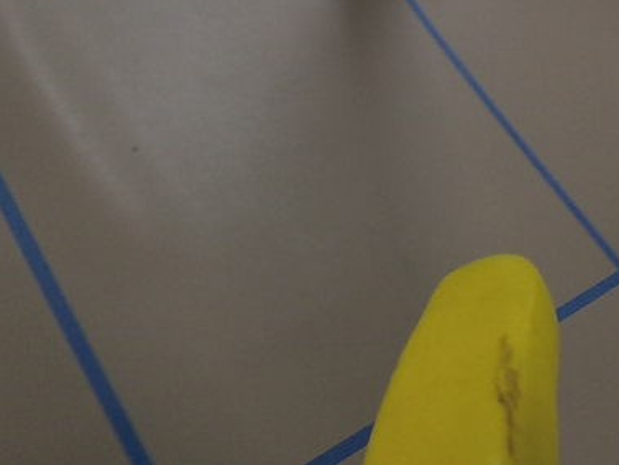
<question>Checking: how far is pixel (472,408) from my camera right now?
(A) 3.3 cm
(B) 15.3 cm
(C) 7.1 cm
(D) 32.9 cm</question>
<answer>B</answer>
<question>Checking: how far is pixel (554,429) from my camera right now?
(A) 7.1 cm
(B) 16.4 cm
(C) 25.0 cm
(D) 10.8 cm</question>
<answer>B</answer>
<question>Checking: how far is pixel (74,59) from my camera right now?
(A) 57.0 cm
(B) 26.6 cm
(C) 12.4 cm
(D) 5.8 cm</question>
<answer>A</answer>
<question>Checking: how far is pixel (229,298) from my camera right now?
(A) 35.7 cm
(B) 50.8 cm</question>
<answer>B</answer>
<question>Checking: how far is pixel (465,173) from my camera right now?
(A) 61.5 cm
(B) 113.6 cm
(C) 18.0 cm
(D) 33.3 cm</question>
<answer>A</answer>
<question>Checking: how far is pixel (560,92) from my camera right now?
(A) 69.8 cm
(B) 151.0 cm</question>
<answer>A</answer>
